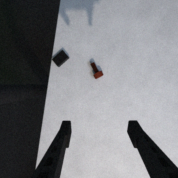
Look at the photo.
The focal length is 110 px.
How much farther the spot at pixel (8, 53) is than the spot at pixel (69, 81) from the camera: 67.8 cm.
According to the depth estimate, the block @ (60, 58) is 37.1 cm from the camera.
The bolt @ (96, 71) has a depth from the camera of 35.9 cm.
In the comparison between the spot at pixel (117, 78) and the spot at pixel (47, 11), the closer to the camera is the spot at pixel (117, 78).
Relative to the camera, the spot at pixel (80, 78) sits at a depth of 38.6 cm.
